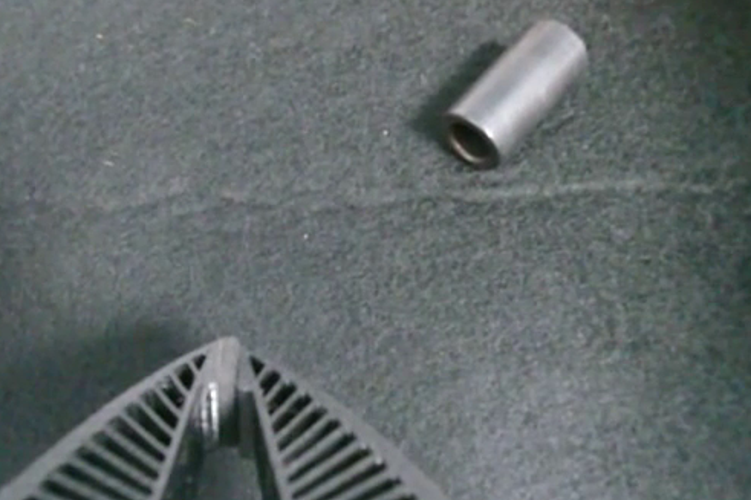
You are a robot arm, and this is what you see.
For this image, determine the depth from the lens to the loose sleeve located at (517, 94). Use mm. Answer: approximately 166 mm
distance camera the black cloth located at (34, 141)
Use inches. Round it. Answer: approximately 7 in
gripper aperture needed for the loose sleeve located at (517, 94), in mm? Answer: approximately 18 mm
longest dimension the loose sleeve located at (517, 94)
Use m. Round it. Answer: approximately 0.04 m
